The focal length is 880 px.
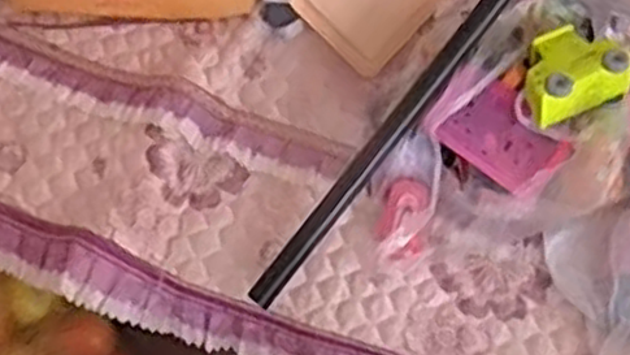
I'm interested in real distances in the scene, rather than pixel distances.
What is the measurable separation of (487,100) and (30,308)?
0.58 metres

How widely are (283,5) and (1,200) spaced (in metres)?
0.35

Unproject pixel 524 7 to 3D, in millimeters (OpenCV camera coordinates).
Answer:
(207, -169, 854)

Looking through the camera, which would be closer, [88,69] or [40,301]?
[88,69]

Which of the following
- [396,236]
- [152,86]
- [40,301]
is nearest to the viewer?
[396,236]

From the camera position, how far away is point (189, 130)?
0.89m

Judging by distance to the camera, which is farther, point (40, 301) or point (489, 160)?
point (40, 301)

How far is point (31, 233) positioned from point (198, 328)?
0.19 metres

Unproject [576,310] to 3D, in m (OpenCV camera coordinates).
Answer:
(0.250, 0.126, 0.839)

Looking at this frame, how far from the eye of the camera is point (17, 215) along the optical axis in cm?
89.0

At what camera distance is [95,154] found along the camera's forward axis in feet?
2.94

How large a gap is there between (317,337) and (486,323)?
0.16m

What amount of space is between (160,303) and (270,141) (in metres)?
0.19

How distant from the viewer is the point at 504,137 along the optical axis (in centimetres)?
84.0

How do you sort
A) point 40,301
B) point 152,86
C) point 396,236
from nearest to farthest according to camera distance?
point 396,236 < point 152,86 < point 40,301

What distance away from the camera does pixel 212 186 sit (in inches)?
35.13

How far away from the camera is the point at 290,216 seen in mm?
882

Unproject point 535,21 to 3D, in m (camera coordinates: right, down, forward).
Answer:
(0.219, -0.154, 0.855)

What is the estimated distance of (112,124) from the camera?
0.91m

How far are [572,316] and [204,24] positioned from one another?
48.6 cm

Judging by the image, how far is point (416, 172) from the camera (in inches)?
33.36

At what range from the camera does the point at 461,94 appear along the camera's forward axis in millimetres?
829
